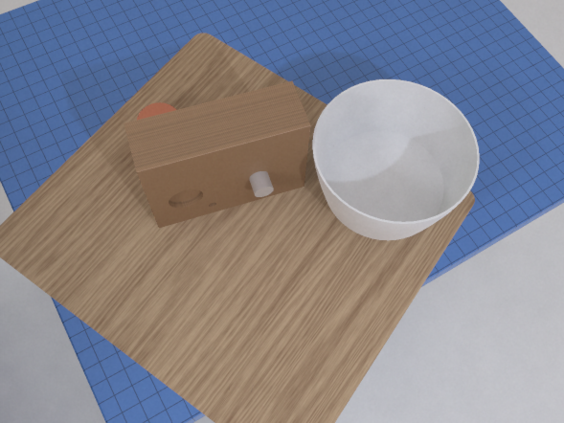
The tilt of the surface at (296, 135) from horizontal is 90°.
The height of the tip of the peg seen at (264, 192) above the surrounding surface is 20 millimetres.
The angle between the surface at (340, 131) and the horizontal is 77°.
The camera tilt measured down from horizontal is 65°.
